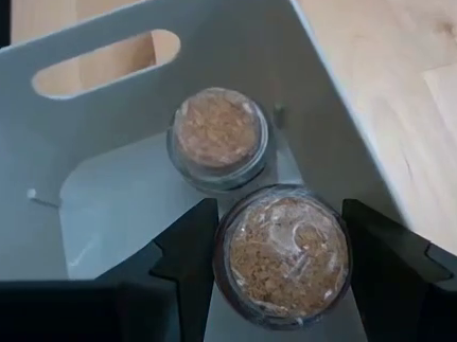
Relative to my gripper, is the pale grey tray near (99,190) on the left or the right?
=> Left
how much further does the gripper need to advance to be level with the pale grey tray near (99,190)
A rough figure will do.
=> Around 7cm
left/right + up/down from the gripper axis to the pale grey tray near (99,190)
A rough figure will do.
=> Left by 9cm; down by 3cm
